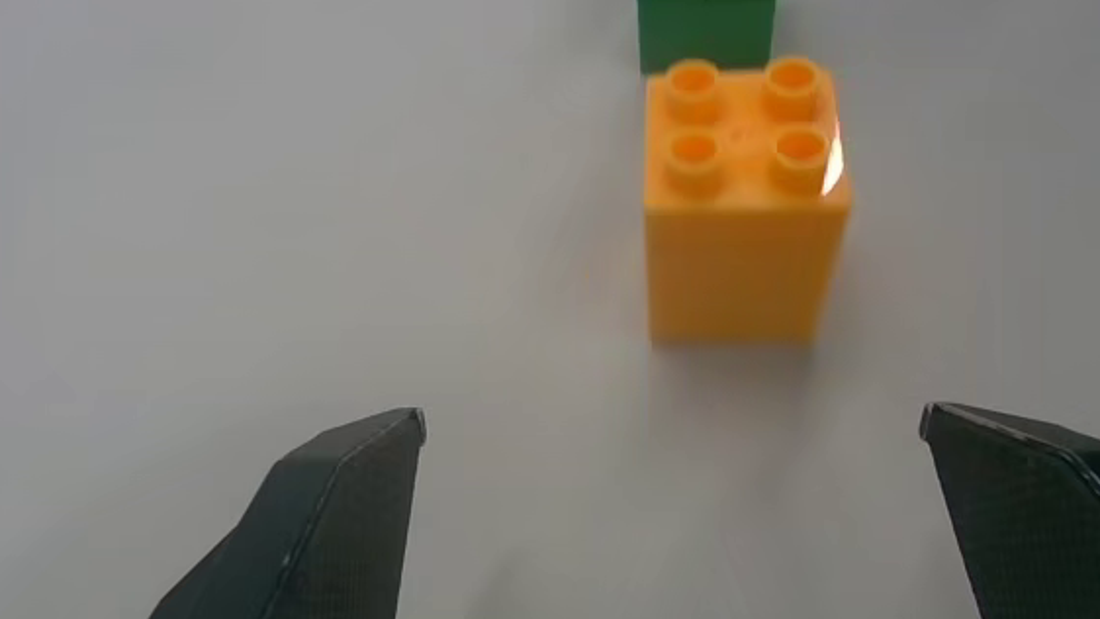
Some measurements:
Prompt: Estimate the physical length of the orange-yellow cube from the picture. Use a full sentence.
Response: The span of the orange-yellow cube along its longest direction is 49 millimetres.

Prompt: What's the range from the camera to the orange-yellow cube? Use a full sentence.
Response: The image puts the orange-yellow cube at a depth of 124 millimetres.

Prompt: Teleop here, how wide is the orange-yellow cube so I can set the jaws? Use a full sentence.
Response: Width-wise, the orange-yellow cube comes in at 32 millimetres.

